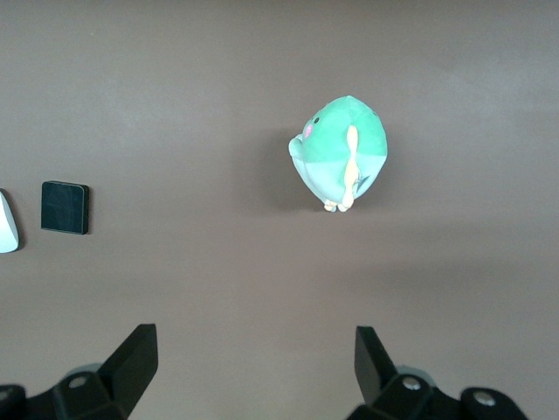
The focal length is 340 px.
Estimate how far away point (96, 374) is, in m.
0.11
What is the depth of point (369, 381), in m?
0.13
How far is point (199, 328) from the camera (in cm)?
61.2
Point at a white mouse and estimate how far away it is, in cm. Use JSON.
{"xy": [9, 231], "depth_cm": 57.3}
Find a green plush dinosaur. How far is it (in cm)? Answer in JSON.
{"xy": [338, 153], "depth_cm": 38.4}
